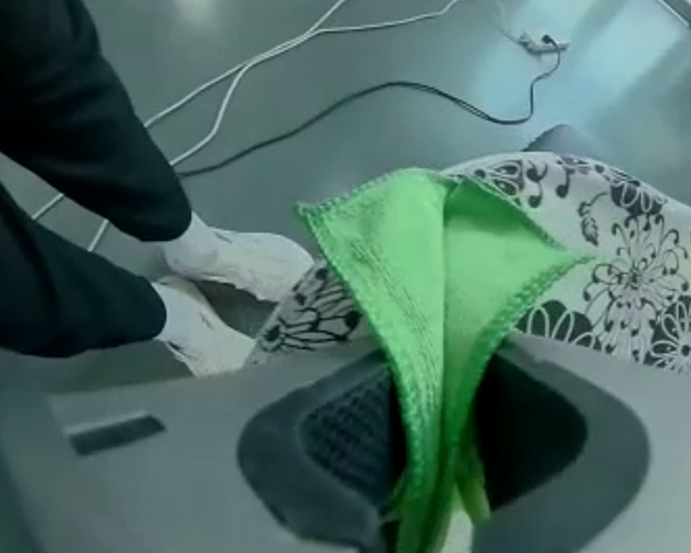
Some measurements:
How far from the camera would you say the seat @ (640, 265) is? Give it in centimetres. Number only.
15.3
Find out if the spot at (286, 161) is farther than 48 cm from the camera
Yes
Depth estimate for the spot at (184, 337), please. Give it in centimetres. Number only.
47.2
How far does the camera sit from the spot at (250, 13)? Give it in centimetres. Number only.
68.1
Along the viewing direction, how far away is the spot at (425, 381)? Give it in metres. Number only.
0.091
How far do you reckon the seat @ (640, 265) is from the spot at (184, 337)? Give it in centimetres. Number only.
53.5
